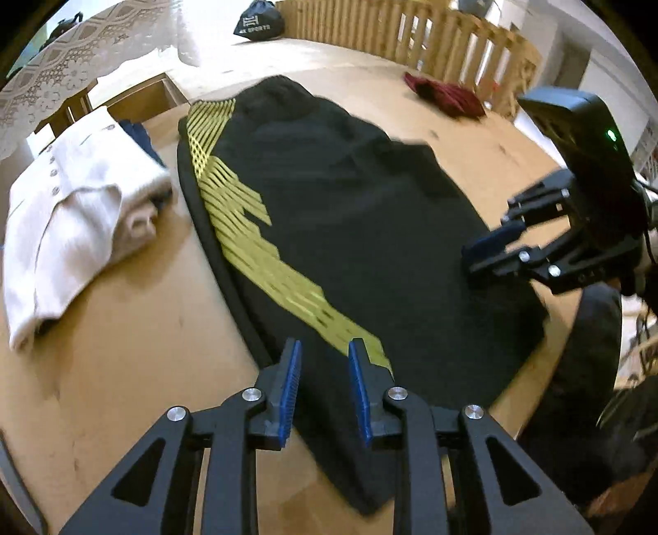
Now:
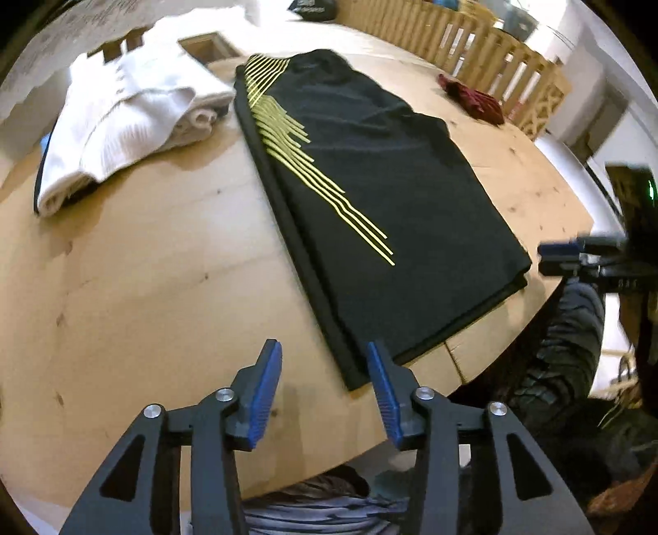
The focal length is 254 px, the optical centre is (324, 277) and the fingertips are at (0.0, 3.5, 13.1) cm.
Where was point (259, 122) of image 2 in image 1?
[208, 205]
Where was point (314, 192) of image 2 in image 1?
[283, 309]
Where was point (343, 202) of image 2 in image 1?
[319, 306]
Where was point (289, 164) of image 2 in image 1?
[250, 271]
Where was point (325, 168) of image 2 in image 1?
[293, 258]
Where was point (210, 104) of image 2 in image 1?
[144, 200]
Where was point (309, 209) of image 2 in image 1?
[279, 330]
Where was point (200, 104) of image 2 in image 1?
[131, 205]
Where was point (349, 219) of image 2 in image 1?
[328, 331]
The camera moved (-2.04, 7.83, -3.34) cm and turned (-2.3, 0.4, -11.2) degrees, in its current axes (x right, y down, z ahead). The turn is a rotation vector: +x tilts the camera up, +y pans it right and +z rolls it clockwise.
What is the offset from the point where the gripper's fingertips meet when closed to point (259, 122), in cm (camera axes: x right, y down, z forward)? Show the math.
Match in image 1: (208, 205)
Lens distortion: too large to triangulate
Estimated depth ≈ 23.4 cm
Right of the camera ≈ -7.2 cm
Down from the camera ≈ -16.9 cm
Offset = (right, down, depth) − fingertips = (-7.2, -16.9, 23.4) − (0.0, 3.5, 13.1) = (-7.2, -20.4, 10.3) cm
Would the fingertips close on that exact spot? no
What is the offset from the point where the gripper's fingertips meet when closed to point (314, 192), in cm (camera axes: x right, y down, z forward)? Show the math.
Match in image 1: (283, 309)
Lens distortion: small
Without the rotation = (283, 309) rotated by (2.3, -0.4, 11.2) degrees = (277, 290)
Disparity in y = 290 − 192 = 98 px
Pixels from centre = 290 − 277 = 13 px
Depth = (focal length × move down − pixels from centre × move ahead) ÷ disparity = (254 × 7.83 − 13 × (-3.34)) ÷ 98 = (1988.82 − (-43.42)) ÷ 98 = 2032.24 ÷ 98 = 20.7 cm
Right of the camera ≈ -0.9 cm
Down from the camera ≈ -7.2 cm
Offset = (right, down, depth) − fingertips = (-0.9, -7.2, 20.7) − (0.0, 3.5, 13.1) = (-0.9, -10.7, 7.6) cm
Would the fingertips close on that exact spot? no
